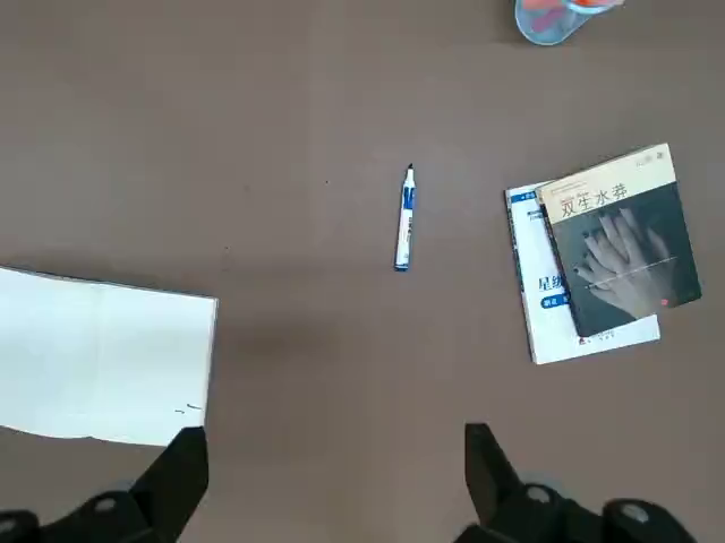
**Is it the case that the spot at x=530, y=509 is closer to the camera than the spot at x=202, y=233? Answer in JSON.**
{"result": true}

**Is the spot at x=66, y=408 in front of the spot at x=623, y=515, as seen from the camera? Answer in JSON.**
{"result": false}

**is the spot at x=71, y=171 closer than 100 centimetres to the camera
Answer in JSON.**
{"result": true}

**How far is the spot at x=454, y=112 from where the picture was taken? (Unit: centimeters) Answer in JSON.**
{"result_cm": 55.7}

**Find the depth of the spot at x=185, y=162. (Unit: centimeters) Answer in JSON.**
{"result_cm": 55.3}

